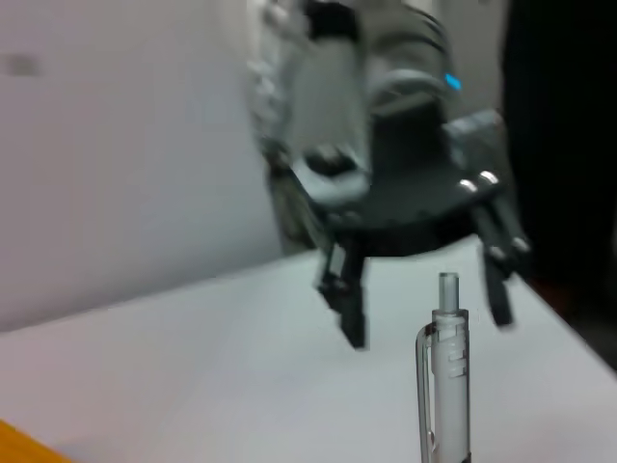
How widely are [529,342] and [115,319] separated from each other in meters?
0.41

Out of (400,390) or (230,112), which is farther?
(230,112)

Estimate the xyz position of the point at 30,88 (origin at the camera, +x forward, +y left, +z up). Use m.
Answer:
(0.576, 0.264, 0.142)

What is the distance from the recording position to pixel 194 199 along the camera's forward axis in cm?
66.3

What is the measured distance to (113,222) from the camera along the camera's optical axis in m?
0.65

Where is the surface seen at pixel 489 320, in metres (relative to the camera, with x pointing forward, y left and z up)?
(0.518, -0.164, -0.076)

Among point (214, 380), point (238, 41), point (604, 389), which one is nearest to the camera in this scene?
point (604, 389)

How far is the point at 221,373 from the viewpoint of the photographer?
0.52 m

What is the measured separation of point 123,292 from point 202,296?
4.45 inches

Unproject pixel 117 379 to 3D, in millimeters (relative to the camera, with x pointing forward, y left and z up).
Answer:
(545, 170, -134)

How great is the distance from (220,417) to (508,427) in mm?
221

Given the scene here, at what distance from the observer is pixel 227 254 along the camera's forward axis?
2.298ft

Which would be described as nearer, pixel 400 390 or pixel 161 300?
pixel 400 390

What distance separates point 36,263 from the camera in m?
0.65

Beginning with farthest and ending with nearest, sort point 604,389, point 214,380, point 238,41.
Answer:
point 238,41, point 214,380, point 604,389

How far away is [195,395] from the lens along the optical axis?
50.5 centimetres

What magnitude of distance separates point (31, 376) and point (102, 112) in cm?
26.9

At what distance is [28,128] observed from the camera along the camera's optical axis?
591 mm

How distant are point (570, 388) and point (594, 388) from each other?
0.054 feet

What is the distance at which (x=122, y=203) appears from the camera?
646mm

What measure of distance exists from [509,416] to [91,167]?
465mm

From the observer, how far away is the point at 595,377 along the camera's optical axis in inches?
17.39
